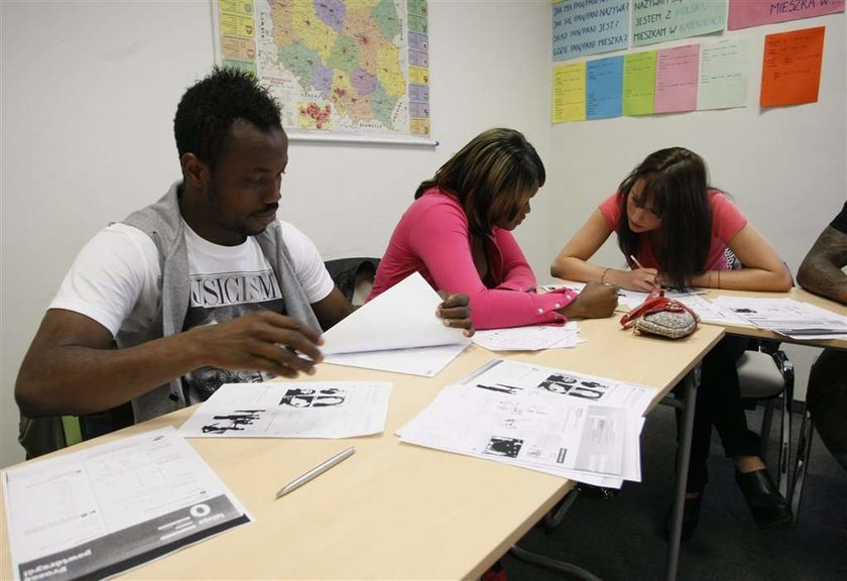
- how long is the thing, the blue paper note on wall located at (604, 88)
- Looks like 29 cm.
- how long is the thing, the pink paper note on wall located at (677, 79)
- Looks like 28 cm.
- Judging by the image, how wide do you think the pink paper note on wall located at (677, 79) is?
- Maybe 17 cm.
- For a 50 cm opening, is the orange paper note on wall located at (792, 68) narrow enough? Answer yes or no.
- yes
